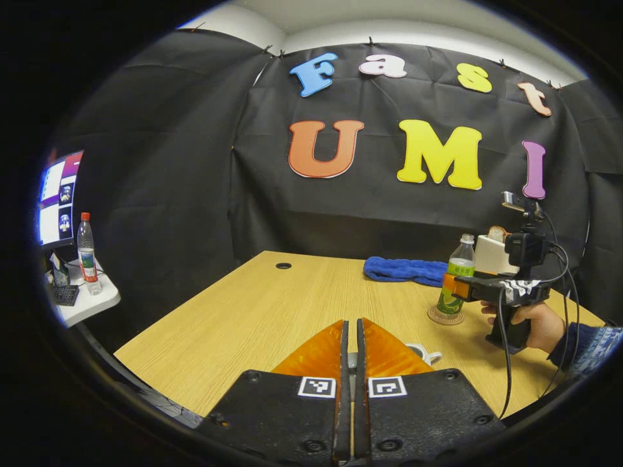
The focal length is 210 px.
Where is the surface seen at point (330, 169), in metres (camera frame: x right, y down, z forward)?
(0.067, -0.281, 0.767)

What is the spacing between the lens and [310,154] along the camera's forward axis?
0.791 metres

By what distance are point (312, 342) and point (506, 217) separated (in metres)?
0.861

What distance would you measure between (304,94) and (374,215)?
749 millimetres

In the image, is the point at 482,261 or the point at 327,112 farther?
the point at 327,112

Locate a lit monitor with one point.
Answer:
(60,198)

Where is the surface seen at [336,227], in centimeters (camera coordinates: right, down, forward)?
(9.3, -2.6, 77.2)

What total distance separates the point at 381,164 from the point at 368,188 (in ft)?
0.390

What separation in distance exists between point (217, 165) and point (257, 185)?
21.7cm

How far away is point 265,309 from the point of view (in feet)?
1.343

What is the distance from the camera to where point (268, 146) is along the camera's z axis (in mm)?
829

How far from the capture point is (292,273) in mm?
620

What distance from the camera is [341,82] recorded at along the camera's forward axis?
0.733 meters

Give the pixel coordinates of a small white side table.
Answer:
(89,301)

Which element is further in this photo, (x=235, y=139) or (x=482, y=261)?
(x=235, y=139)

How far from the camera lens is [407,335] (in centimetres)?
30.7

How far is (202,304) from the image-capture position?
398 mm

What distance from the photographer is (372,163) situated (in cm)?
71.2

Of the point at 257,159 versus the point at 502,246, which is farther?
the point at 257,159

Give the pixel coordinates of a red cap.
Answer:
[85, 217]
